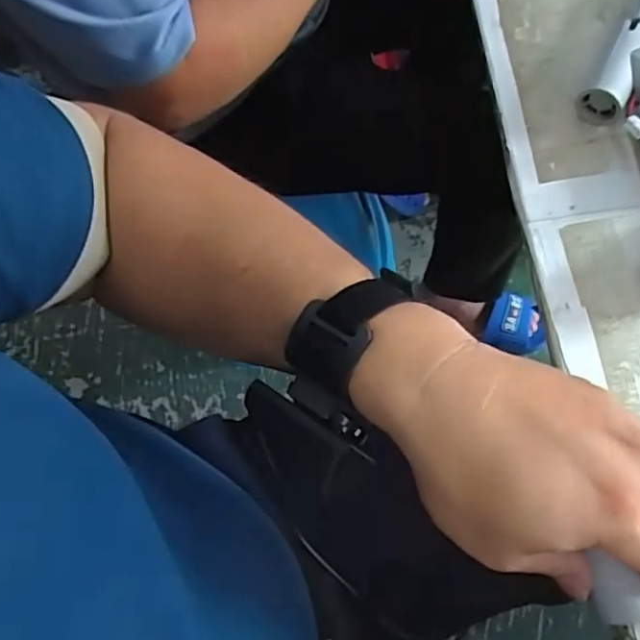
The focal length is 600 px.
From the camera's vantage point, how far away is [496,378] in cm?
24.0

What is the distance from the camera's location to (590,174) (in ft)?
1.31

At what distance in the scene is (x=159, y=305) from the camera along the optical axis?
32.5 cm

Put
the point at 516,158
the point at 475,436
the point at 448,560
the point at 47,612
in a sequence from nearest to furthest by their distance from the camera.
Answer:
the point at 47,612, the point at 475,436, the point at 448,560, the point at 516,158

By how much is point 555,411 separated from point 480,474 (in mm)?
43

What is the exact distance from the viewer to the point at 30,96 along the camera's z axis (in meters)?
0.30

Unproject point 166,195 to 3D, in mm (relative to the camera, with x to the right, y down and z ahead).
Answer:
(-71, -59, 301)

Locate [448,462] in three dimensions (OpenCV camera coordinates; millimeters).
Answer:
(51, 57, 230)

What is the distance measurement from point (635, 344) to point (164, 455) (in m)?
0.29

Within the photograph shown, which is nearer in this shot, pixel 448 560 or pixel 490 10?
pixel 448 560

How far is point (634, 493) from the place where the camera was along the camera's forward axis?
222 millimetres

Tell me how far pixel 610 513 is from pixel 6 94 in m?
0.31

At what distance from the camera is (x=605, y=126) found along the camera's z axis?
16.25 inches

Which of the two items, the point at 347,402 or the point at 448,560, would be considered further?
the point at 448,560

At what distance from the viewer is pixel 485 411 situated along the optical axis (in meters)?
0.23

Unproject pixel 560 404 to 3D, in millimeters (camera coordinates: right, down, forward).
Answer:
(102, 36, 241)

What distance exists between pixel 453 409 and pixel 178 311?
0.517 ft

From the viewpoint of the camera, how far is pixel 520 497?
0.22 metres

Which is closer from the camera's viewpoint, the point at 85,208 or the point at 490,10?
the point at 85,208

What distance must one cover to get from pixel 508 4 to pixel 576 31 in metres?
0.07

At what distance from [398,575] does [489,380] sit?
0.660 feet

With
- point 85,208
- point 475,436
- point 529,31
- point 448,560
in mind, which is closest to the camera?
point 475,436

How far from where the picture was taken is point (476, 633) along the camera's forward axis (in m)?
0.94
